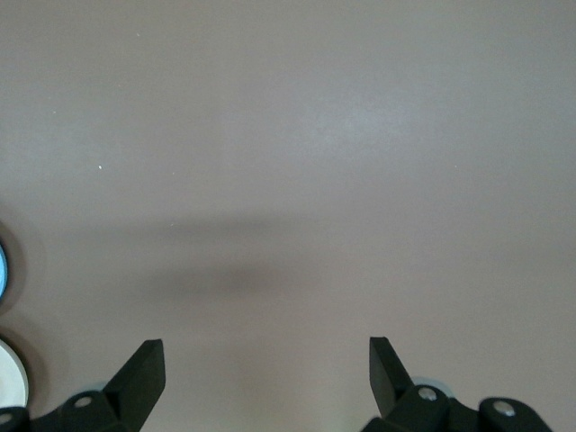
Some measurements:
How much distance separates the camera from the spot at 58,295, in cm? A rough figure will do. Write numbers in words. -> fifty-nine centimetres
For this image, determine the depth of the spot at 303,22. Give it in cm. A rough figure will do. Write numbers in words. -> fifty-one centimetres
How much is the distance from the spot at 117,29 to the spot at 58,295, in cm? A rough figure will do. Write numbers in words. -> forty-four centimetres
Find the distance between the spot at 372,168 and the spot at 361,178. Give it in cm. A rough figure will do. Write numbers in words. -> two centimetres
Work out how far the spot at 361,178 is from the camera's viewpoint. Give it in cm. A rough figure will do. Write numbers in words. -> fifty-five centimetres
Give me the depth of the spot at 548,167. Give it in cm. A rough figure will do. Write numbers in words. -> fifty-four centimetres
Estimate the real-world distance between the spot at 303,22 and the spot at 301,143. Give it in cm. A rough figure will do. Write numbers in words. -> eighteen centimetres
